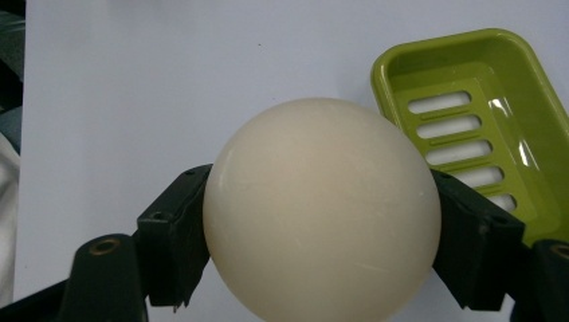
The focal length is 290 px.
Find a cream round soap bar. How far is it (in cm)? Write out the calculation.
Position in the image: (322, 208)
Endpoints: (204, 209), (439, 209)
Apparent size = 439 − 204 = 235 px
Actual size ≈ 6.2 cm
Distance from the camera = focal length × actual size / apparent size = 290 × 6.2 / 235 = 7.7 cm
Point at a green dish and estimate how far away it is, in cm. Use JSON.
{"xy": [464, 94], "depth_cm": 18.9}
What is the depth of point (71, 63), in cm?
21.5
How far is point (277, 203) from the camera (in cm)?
7.1
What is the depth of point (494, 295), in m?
0.07
